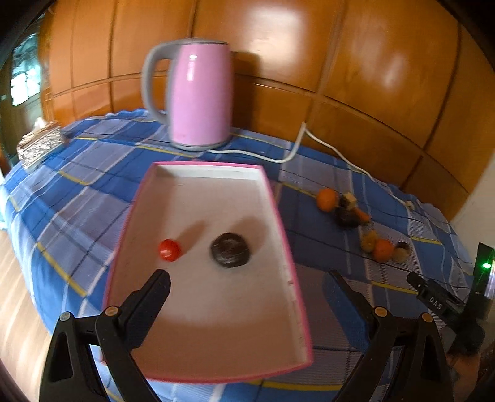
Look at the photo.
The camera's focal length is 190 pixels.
1. From this photo, how wide is the dark round fruit @ [229, 249]?
A) 105 mm B) 40 mm C) 171 mm D) 65 mm
B
2. Estimate the distance between the camera and the red tomato.
A) 294 mm B) 191 mm
B
